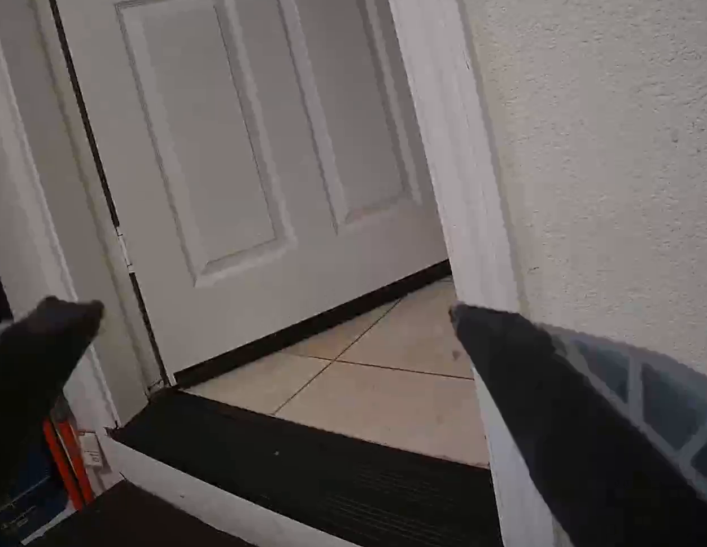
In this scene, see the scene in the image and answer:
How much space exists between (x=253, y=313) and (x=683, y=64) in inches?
39.65

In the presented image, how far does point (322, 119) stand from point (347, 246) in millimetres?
304

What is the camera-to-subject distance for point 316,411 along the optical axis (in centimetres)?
102.3

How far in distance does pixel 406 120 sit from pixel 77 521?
116.0 centimetres

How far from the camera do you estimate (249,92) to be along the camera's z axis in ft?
3.70

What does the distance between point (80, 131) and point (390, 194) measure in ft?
2.40

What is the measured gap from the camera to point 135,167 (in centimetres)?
104.3

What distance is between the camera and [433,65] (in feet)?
1.43

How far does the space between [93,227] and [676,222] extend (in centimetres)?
97.7

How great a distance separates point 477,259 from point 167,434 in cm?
81.6

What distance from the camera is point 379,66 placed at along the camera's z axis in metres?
1.28

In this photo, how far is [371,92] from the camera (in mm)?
1283

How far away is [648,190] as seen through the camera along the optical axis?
406 millimetres

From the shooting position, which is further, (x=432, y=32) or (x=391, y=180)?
(x=391, y=180)

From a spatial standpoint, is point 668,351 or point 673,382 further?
point 668,351

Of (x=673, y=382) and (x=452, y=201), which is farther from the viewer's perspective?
(x=452, y=201)

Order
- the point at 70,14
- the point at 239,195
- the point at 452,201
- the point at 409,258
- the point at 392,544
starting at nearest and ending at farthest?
1. the point at 452,201
2. the point at 392,544
3. the point at 70,14
4. the point at 239,195
5. the point at 409,258

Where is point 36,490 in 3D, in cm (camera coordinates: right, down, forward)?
(-77.6, 57.0, 131.3)

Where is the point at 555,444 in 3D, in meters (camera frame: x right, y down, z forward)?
(0.031, 0.027, 0.090)

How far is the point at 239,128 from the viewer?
113.2 centimetres

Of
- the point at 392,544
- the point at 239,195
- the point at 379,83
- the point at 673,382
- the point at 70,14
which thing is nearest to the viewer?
the point at 673,382

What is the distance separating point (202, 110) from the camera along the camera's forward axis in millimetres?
1084

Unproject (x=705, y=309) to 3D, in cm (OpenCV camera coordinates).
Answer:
(26.3, 3.2, 41.7)
